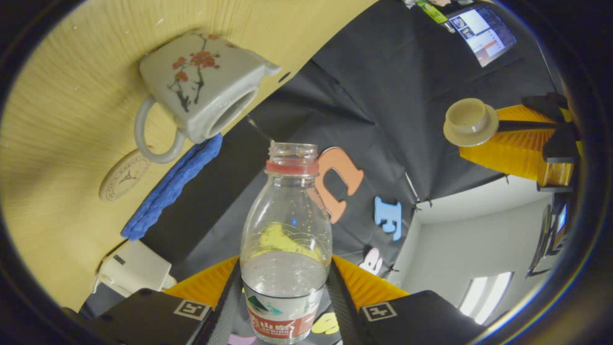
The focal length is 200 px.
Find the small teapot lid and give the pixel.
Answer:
(470, 122)

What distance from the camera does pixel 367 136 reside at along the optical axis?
1.19 meters

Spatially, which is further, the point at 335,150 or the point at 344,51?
the point at 335,150

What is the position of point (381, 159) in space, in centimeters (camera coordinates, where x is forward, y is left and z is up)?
(127.6, -50.8, 9.5)

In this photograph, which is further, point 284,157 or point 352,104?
point 352,104

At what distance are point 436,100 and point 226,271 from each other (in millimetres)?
1402

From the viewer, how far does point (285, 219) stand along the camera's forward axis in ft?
0.36

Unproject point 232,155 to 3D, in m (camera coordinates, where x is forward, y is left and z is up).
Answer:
(0.701, 0.273, 0.072)

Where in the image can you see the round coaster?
(124, 175)

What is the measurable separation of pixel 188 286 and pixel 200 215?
1.972 feet

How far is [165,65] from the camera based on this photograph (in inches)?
3.96

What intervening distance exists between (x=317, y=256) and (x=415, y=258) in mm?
3343

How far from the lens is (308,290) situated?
0.340ft

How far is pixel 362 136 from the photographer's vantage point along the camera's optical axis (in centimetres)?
116.7

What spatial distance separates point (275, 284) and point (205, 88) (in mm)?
152

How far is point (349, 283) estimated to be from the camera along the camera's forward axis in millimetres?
98

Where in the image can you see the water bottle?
(287, 235)

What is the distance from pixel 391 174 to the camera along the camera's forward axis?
4.446 ft

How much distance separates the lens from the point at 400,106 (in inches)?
37.95

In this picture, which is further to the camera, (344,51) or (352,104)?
(352,104)
